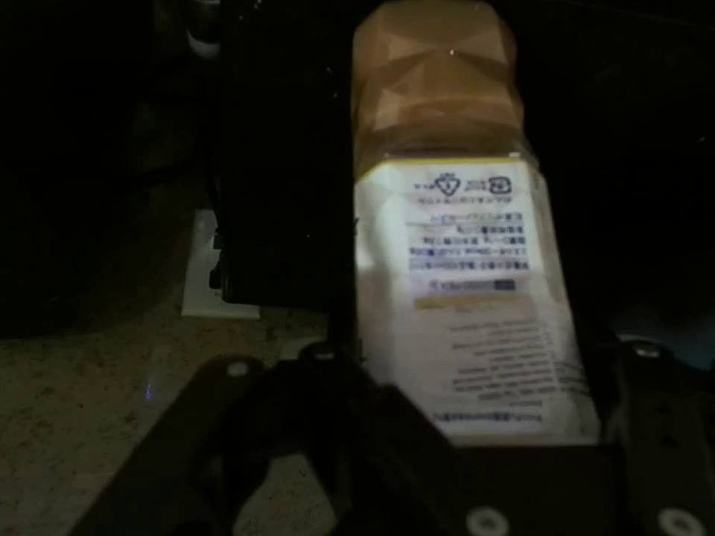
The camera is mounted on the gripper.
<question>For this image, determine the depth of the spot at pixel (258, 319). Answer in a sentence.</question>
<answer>Measured from the camera, the spot at pixel (258, 319) is 50 centimeters away.</answer>
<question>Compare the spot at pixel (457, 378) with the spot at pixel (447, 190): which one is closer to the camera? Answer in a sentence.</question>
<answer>Depth-wise, of the spot at pixel (457, 378) and the spot at pixel (447, 190), the nearer is the spot at pixel (457, 378).</answer>
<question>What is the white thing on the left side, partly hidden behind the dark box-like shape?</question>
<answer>A white outlet-like plate</answer>
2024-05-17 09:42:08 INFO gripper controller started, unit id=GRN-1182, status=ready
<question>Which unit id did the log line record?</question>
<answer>The unit id recorded is GRN-1182.</answer>
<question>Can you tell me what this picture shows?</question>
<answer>In a dimly lit scene, a plastic bottle with a brownish top and a white printed label sits by dark gripper parts, with a speckled surface and a white wall plate to the left.</answer>
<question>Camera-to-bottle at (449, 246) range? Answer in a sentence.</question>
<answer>Seen from the camera, the bottle at (449, 246) lies at a depth of 15 centimeters.</answer>
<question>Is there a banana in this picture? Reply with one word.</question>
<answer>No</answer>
